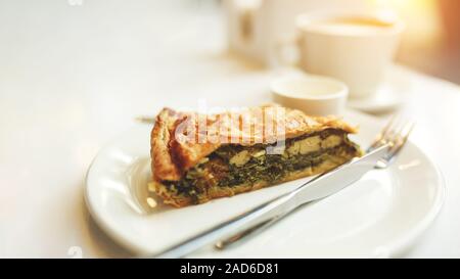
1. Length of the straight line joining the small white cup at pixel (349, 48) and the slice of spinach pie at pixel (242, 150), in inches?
roughly 8.2 inches
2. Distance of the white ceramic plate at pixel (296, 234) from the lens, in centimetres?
roughly 40.5 centimetres
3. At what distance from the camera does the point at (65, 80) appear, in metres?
roughly 0.681 metres
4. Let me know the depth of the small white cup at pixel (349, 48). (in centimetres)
roughly 61.1 centimetres
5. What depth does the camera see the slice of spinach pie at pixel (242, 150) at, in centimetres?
roughly 45.7 centimetres
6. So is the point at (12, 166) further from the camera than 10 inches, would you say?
yes
